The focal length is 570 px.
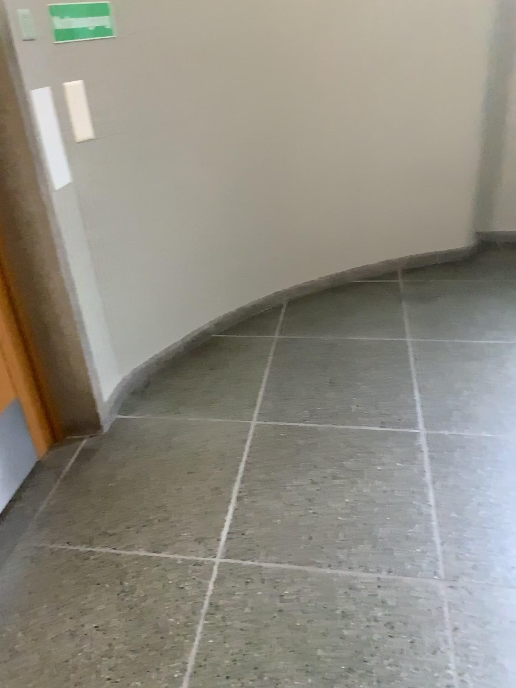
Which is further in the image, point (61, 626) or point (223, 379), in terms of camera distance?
point (223, 379)

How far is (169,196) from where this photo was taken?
2617 mm

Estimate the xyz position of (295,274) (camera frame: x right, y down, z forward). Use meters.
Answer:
(0.23, -0.37, 3.38)

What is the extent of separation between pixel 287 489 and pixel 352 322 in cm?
128

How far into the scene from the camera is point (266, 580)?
5.56 feet

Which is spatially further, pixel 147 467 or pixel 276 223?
pixel 276 223

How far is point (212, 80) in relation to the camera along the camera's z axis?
2.59 meters

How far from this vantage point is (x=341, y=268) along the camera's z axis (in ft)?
11.5

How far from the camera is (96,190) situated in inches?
89.8

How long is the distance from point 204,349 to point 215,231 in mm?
605

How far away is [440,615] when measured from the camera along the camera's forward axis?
1564 millimetres

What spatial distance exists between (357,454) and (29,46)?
1.83 meters

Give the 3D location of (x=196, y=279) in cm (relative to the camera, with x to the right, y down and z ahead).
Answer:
(-31, -29, 291)

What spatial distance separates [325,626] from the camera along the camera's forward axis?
1560 mm

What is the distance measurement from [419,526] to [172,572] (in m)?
0.80

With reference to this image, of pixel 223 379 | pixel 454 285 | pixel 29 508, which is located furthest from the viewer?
pixel 454 285

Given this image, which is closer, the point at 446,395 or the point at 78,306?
the point at 78,306

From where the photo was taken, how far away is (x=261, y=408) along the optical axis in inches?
96.6

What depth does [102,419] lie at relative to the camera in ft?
7.83

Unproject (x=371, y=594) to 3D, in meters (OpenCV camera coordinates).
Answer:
(0.33, 0.74, 1.63)

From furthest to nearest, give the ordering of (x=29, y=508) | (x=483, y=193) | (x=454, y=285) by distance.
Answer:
(x=483, y=193) → (x=454, y=285) → (x=29, y=508)

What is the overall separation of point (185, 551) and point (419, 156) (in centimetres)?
262

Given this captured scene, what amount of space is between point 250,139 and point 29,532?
2.03 m
